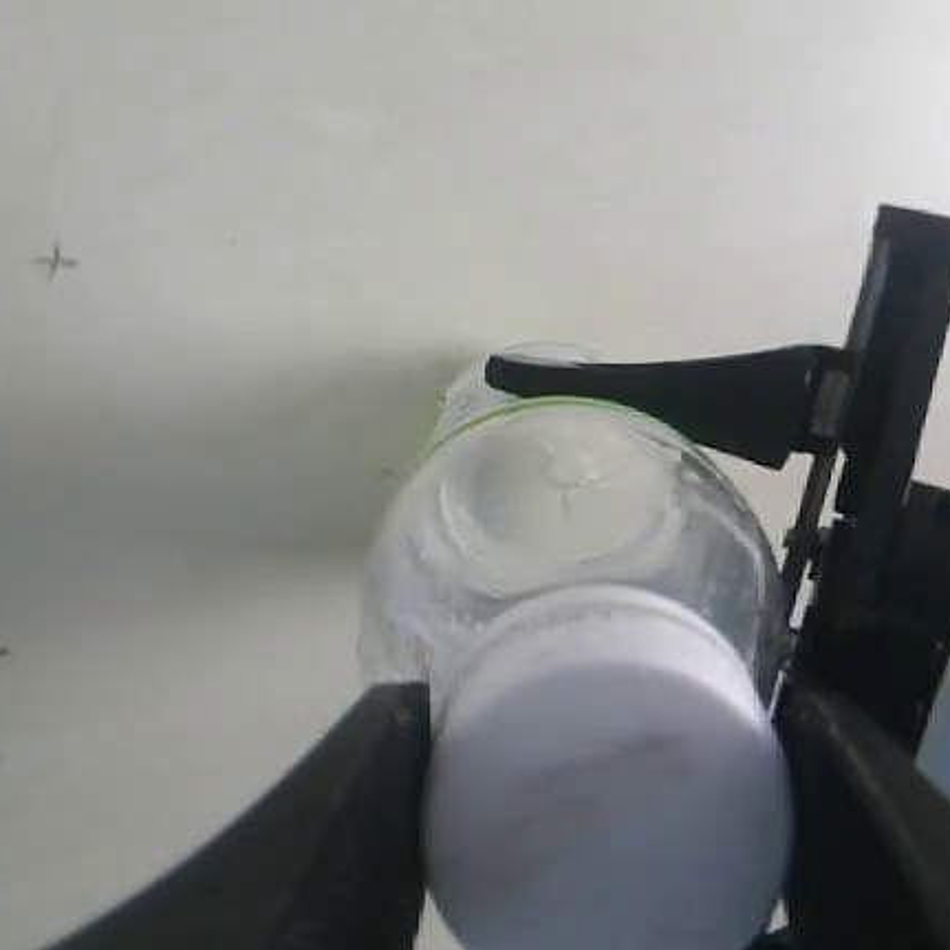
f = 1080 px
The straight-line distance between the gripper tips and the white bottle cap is 1.3 in.
